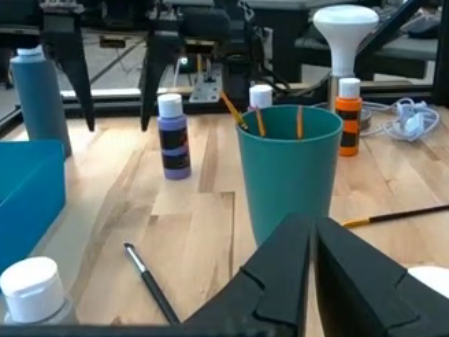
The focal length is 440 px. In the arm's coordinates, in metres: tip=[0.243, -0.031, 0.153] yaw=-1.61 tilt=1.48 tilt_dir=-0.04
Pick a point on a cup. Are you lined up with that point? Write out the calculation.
Cup: at (288, 165)
Where the gripper would land if lowered straight down: below the image
Offset right in the image: about 0.003 m
Offset up in the image: about 0.211 m
Image right, in the arm's axes = (cos(yaw), sin(yaw)) = (cos(-1.61), sin(-1.61)) = (-0.039, -0.999)
Image up, in the arm's axes = (-sin(yaw), cos(yaw)) = (0.999, -0.039)
Move = offset right * image right + offset up * image up = 0.003 * (-0.039, -0.999) + 0.211 * (0.999, -0.039) = (0.211, -0.011) m
Target = tip + move = (0.243, -0.031) + (0.211, -0.011) = (0.454, -0.042) m
Length of the move = sqrt(0.211^2 + (-0.011)^2) = 0.211 m
Lined up (within 0.02 m)? 0.211 >= 0.02, so no
